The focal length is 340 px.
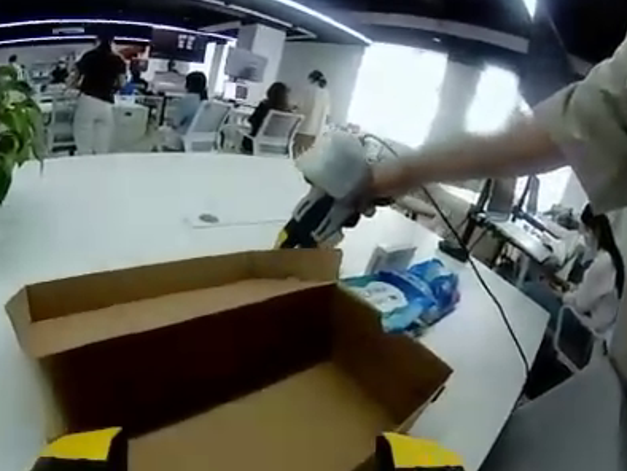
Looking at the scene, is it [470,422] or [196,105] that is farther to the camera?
[196,105]

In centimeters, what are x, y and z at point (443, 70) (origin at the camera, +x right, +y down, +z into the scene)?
(198.1, -243.9, 426.7)

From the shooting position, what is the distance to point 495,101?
387.0 centimetres

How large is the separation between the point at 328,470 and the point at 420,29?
4975 millimetres

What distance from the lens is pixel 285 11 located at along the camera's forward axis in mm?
4488

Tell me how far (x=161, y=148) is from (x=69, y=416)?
9.438 feet

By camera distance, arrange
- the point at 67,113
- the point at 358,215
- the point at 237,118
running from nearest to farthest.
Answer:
the point at 358,215
the point at 67,113
the point at 237,118

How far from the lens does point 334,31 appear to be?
495.8 cm

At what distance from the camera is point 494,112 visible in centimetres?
391.2

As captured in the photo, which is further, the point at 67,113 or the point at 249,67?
the point at 249,67

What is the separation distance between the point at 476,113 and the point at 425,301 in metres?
4.566

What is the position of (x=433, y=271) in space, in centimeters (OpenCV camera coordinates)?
(20.9, 5.6, 55.2)

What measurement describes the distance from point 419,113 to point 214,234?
4752 mm

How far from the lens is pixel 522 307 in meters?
0.724

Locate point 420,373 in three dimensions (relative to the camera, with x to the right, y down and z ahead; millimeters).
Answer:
(104, 122, 283)

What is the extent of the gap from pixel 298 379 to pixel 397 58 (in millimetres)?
5446

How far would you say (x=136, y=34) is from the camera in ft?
15.827

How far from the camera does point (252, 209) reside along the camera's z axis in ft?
2.437

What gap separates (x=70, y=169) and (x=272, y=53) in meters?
5.754

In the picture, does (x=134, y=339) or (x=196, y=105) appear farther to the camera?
(x=196, y=105)

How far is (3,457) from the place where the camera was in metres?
0.127

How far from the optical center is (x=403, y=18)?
12.374 ft

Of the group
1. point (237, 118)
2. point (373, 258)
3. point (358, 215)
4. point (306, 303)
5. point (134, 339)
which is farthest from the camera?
point (237, 118)
